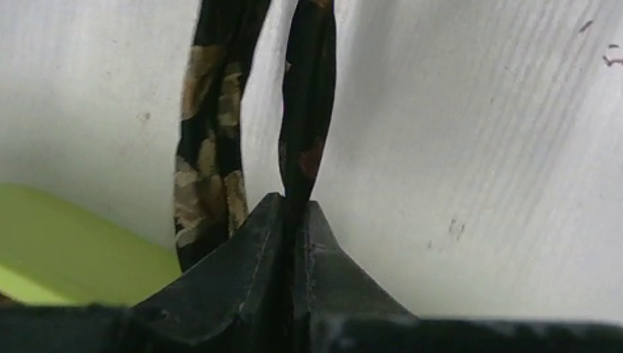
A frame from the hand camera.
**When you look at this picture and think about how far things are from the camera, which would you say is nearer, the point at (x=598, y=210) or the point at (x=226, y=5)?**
the point at (x=226, y=5)

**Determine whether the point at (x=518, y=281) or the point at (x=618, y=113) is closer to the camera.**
the point at (x=618, y=113)

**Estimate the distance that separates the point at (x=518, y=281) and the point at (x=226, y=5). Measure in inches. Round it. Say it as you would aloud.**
six inches

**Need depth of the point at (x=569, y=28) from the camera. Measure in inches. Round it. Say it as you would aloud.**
seven inches

